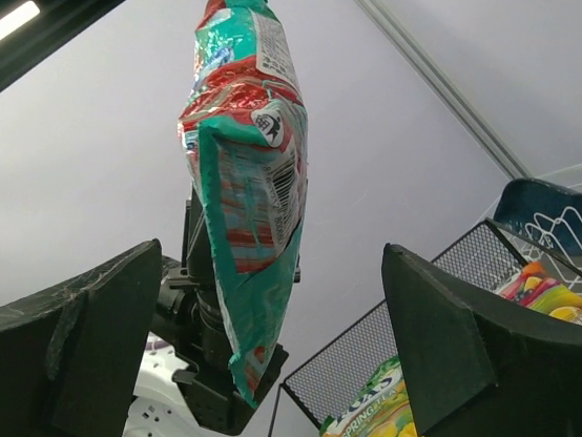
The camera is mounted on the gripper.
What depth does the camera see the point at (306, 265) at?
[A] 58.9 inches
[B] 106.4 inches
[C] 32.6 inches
[C]

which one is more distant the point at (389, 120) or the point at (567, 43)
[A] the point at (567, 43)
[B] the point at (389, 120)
[B]

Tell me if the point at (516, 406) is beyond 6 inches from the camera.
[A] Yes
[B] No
[B]

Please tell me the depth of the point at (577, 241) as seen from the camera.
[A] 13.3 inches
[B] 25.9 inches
[B]

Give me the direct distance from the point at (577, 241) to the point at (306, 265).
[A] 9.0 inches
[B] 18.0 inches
[B]

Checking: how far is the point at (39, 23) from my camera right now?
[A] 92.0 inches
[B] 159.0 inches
[A]

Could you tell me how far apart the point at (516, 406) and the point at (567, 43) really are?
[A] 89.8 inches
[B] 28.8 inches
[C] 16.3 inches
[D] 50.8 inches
[B]

